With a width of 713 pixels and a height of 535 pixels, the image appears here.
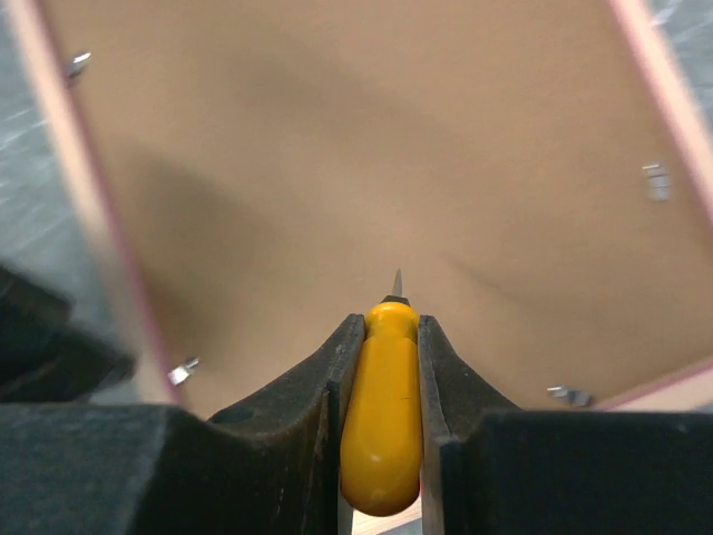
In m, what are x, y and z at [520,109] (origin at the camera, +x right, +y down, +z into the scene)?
(0.092, -0.088, 0.260)

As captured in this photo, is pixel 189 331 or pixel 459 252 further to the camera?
pixel 189 331

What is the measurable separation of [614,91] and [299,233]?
0.634 feet

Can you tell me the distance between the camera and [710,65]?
0.833 ft

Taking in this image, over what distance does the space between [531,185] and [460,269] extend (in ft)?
0.20

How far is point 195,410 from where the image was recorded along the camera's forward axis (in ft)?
0.93

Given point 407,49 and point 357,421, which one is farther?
point 407,49

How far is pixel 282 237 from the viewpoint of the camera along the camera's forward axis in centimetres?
27.8

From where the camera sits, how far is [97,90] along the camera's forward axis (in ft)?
1.02

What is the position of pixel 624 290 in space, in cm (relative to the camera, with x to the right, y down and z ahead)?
(14.4, 1.2, 24.5)

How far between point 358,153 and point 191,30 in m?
0.13

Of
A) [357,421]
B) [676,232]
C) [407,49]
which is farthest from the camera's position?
[407,49]

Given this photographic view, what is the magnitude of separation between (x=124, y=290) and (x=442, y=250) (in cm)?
18.7

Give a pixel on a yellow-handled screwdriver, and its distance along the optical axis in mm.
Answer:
(381,412), 95 mm

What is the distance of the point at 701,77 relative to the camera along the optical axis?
0.834ft

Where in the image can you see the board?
[374, 145]

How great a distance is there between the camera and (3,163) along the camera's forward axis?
324mm

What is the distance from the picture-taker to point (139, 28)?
12.05 inches

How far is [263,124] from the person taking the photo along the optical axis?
0.28 m
